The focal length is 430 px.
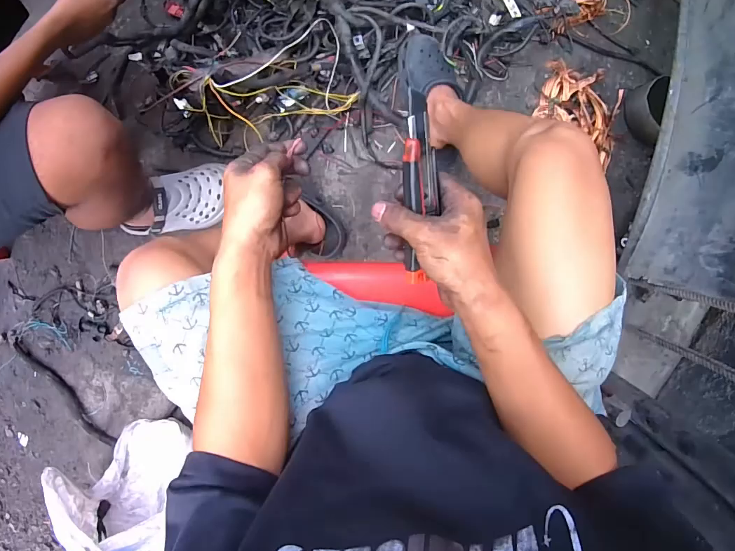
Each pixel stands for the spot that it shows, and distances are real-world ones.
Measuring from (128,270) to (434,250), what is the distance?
292mm

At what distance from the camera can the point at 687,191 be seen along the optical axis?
54.9cm

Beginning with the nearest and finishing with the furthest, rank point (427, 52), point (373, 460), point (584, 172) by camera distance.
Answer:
point (373, 460)
point (584, 172)
point (427, 52)

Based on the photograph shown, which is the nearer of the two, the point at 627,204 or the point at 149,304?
the point at 149,304

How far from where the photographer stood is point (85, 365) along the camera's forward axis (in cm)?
90.9

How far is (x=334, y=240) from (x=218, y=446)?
54.3 centimetres

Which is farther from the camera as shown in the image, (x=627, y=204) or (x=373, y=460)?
(x=627, y=204)

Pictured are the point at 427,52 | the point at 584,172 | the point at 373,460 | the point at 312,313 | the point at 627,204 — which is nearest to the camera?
the point at 373,460

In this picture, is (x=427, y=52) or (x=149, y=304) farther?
(x=427, y=52)

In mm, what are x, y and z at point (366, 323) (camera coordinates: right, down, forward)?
(-1, 50, 449)

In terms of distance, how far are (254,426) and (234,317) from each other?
0.298 feet

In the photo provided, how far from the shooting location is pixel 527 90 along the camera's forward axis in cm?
84.3

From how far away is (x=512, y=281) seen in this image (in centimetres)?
39.1

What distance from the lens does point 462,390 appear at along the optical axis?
341 mm

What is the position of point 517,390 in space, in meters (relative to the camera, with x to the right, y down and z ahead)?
(0.116, 0.087, 0.310)

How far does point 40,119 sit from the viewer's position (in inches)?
13.31

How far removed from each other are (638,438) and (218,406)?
0.51m

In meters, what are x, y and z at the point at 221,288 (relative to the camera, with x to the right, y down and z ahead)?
(-0.120, 0.010, 0.341)

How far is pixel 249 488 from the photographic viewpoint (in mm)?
298

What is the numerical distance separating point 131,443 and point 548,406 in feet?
3.20

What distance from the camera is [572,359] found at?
36.4 centimetres

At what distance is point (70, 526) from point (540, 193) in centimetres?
98.4

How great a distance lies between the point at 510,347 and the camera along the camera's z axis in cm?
31.1
